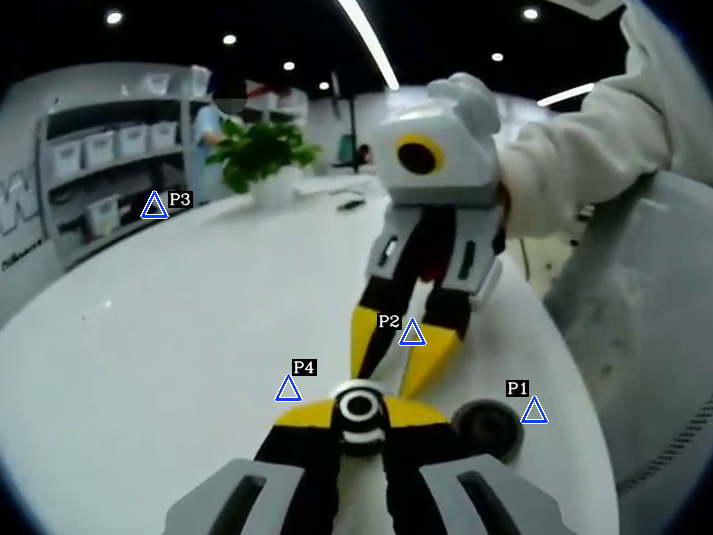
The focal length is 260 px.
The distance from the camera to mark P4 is 15.2 centimetres.
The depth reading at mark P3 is 177.1 centimetres.
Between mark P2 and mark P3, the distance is 255.0 centimetres.
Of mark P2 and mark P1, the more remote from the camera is mark P2.
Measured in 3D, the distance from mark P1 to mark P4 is 16.4 centimetres.
